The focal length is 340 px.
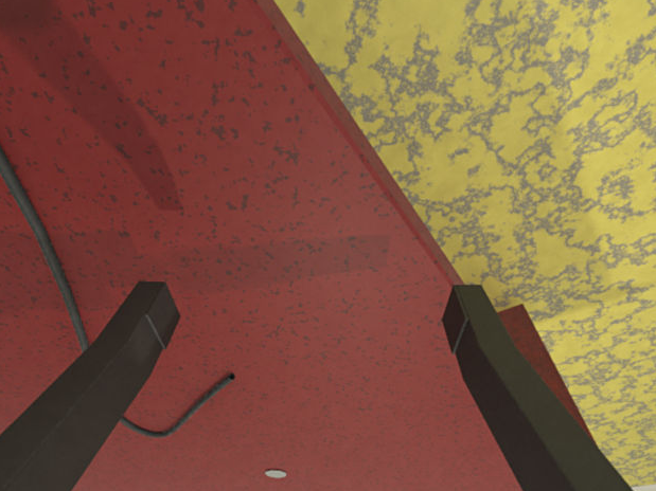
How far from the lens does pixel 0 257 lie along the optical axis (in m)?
0.177

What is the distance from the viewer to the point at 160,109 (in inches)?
4.92

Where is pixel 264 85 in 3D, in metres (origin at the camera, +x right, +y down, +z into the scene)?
(-0.022, -0.056, 0.118)

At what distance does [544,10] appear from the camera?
840mm

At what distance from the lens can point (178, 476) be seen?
401 millimetres

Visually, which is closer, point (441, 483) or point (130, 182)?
point (130, 182)

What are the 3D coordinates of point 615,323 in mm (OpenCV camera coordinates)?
(1346, 364, 1589)

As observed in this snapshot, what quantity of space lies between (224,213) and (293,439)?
0.257 meters

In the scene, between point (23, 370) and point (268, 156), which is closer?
point (268, 156)

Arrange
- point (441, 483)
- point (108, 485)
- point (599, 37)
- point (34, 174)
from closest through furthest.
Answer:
point (34, 174), point (441, 483), point (108, 485), point (599, 37)

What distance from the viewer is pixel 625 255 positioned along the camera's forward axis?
1.326 meters

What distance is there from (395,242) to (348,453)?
27.0 cm

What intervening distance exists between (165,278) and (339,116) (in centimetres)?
12.6

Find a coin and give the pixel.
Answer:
[276, 473]

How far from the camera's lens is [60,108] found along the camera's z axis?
12.6 centimetres

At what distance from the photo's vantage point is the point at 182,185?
0.145m

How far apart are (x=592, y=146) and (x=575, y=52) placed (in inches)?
12.11

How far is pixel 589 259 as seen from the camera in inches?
53.02
